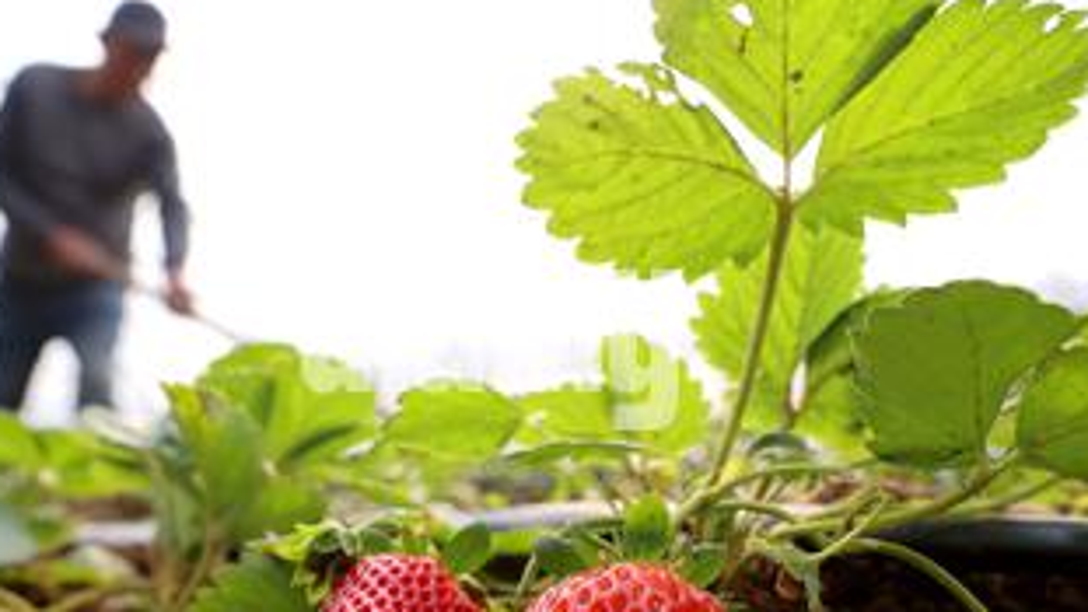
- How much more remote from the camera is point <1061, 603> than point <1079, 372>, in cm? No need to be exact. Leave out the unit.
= 8
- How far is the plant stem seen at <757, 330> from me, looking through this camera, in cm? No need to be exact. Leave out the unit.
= 35
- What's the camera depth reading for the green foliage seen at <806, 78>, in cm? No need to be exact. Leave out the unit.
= 33
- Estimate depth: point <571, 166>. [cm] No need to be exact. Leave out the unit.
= 35
